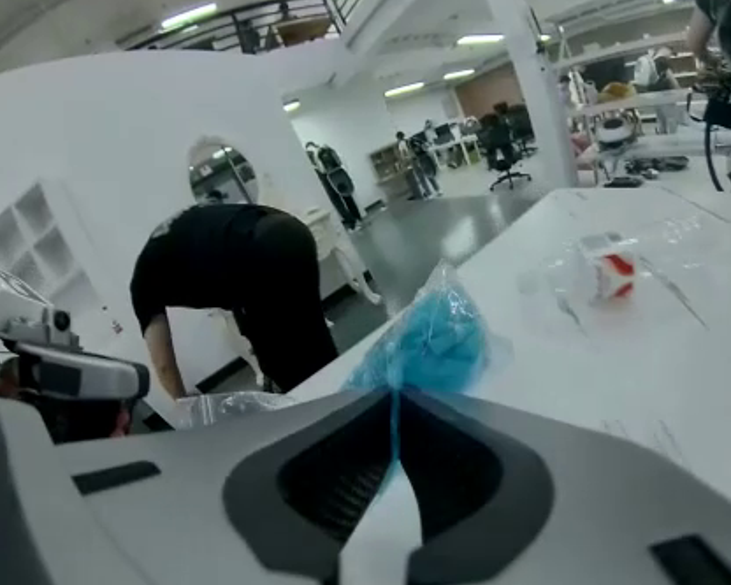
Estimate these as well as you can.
Prompt: Who's closer to the camera, point (180, 180) or point (345, 21)? Return JSON.
Response: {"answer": "point (180, 180)"}

Prompt: which is deeper point (267, 81) or point (436, 218)
Return JSON.
Response: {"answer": "point (436, 218)"}

Prompt: What's the camera depth reading for point (322, 65), in feet? No need to be exact. Return JSON.
Response: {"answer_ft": 10}

